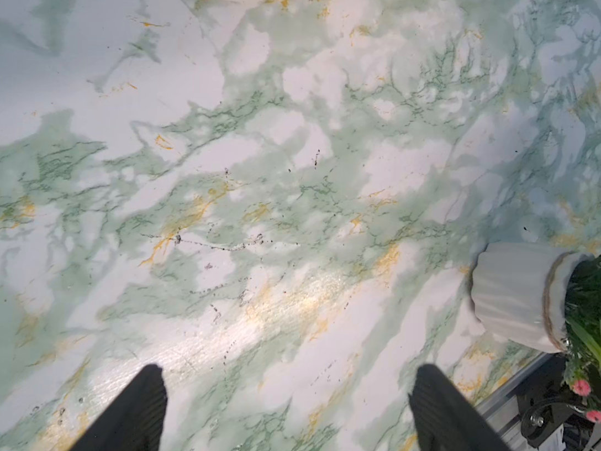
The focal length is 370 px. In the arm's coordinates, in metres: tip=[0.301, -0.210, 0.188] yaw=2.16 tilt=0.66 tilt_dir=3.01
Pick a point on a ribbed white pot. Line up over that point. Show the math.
Ribbed white pot: at (520, 278)
Where the gripper would land: (164, 258)
Error right in the image ≈ 0.317 m
Error up in the image ≈ -0.041 m
Image right, in the arm's axes = (cos(yaw), sin(yaw)) = (cos(2.16), sin(2.16)) = (-0.556, 0.831)
Image up, in the arm's axes = (-sin(yaw), cos(yaw)) = (-0.831, -0.556)
Move = error right × image right + error up × image up = 0.317 × (-0.556, 0.831) + (-0.041) × (-0.831, -0.556) = (-0.142, 0.286) m
Target = tip + move = (0.301, -0.210) + (-0.142, 0.286) = (0.159, 0.076) m
Distance to move = √((-0.142)² + 0.286²) = 0.319 m
Already lined up (within 0.02 m)? 0.319 ≥ 0.02, so no
